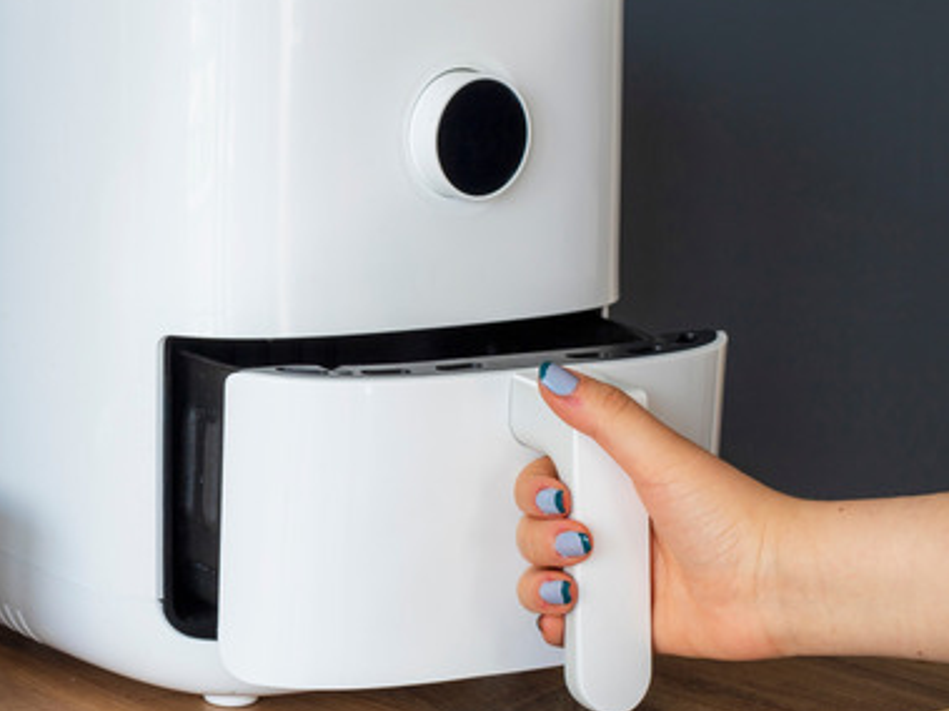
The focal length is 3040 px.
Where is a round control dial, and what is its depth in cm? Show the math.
Location: (469, 136)
Opposite edges: (466, 199), (471, 71)
Size in pixels = √((471 - 466)² + (199 - 71)²) = 128 px
Physical size ≈ 4.8 cm
Distance from the camera = focal length × physical size / size in pixels = 3040 × 4.8 / 128 = 114.0 cm
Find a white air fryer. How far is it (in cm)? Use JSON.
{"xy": [294, 306], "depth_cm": 113.4}
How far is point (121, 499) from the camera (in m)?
1.169
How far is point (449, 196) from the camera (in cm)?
114.3
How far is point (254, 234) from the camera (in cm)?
112.9
